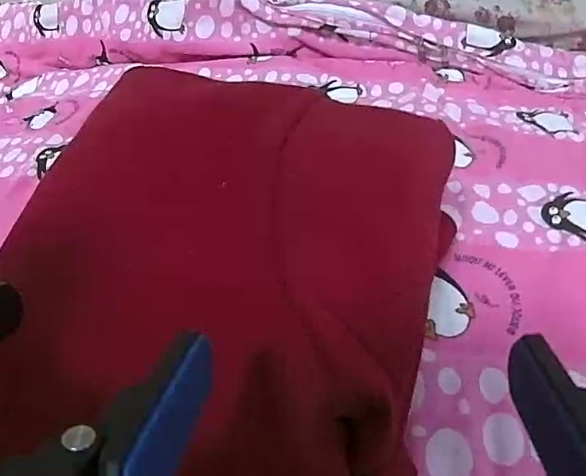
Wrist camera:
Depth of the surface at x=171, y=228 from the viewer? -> ~19.3 cm
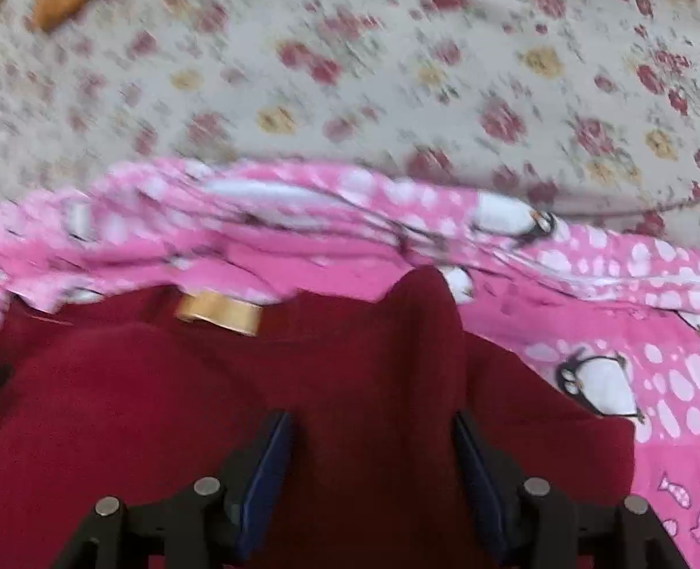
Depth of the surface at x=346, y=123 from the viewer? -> ~19.9 cm
